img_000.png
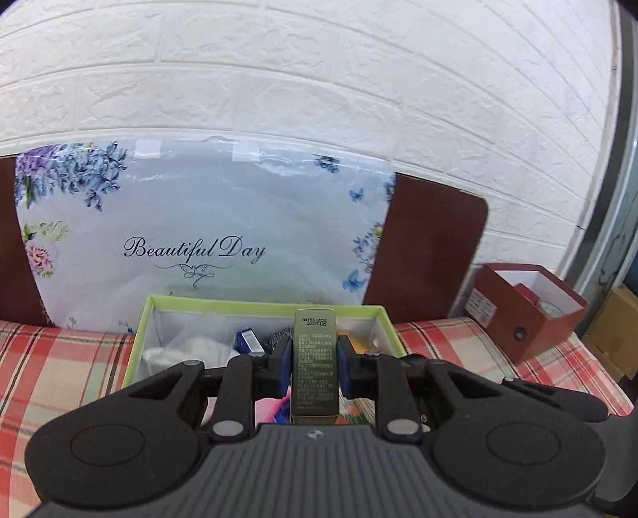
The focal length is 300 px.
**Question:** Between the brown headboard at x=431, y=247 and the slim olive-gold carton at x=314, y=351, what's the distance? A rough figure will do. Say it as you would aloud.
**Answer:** three hundred fifty-one millimetres

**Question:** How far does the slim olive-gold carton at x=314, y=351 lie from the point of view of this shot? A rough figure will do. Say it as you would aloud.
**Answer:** one hundred thirty-six millimetres

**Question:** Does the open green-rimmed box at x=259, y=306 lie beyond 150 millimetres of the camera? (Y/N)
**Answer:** Y

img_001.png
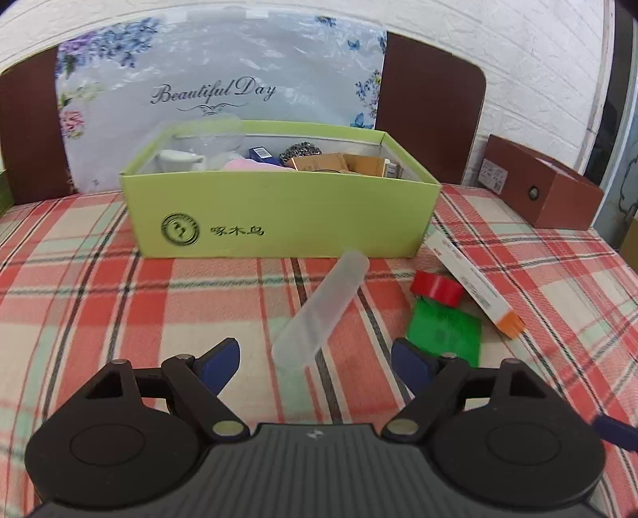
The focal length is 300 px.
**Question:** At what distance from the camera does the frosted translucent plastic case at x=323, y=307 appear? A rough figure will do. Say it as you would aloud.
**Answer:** two hundred nineteen millimetres

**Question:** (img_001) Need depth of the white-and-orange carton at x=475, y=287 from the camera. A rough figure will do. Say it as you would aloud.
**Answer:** two hundred thirteen millimetres

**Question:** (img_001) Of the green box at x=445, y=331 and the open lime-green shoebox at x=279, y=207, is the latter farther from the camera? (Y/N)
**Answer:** Y

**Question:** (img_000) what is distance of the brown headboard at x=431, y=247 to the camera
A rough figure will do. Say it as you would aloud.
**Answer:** four hundred twenty-nine millimetres

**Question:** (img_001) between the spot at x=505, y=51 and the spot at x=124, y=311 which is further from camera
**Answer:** the spot at x=505, y=51

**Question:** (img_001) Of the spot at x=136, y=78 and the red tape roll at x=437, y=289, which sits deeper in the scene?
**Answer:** the spot at x=136, y=78

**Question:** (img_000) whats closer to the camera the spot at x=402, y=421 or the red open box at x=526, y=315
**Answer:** the spot at x=402, y=421

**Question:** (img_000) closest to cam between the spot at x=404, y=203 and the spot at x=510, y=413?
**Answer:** the spot at x=510, y=413

